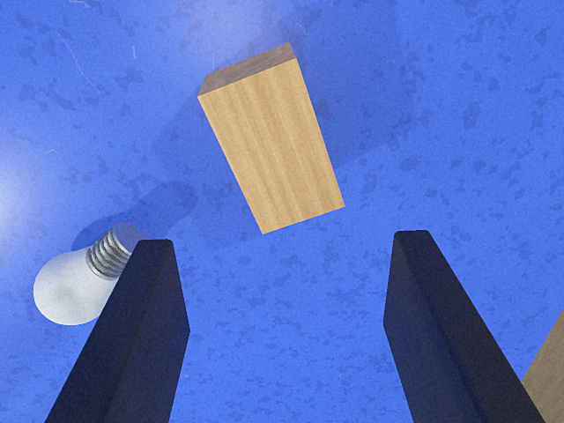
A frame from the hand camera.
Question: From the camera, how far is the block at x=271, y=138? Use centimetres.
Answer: about 12.5 centimetres

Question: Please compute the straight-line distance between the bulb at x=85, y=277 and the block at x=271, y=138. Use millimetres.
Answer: about 90 millimetres

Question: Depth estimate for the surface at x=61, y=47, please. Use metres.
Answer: about 0.134 metres

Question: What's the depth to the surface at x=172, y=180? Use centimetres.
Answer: about 16.1 centimetres

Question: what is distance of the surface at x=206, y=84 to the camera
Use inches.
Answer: about 5.0 inches

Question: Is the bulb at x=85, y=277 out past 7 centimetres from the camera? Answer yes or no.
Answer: yes

